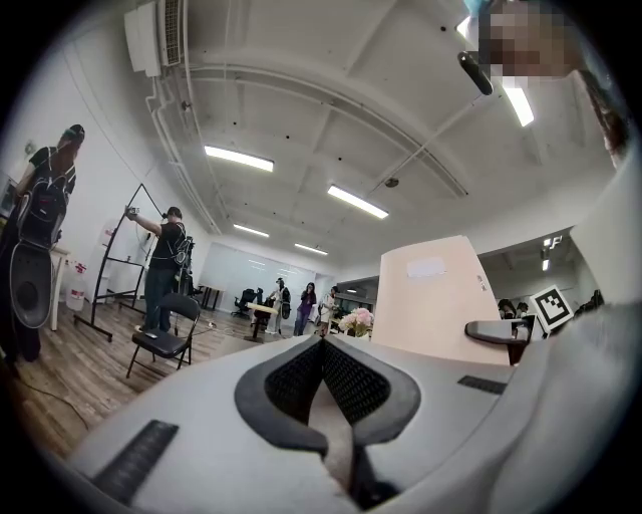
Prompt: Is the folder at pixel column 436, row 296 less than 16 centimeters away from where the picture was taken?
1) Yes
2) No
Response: 2

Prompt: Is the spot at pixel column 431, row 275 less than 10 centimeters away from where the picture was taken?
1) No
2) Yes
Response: 1

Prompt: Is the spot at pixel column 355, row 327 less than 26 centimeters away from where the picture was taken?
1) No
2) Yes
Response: 1

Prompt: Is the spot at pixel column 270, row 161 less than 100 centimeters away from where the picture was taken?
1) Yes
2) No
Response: 2

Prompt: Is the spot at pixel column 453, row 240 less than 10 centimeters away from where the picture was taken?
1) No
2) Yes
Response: 1

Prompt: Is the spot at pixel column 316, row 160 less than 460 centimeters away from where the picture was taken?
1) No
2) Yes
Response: 2

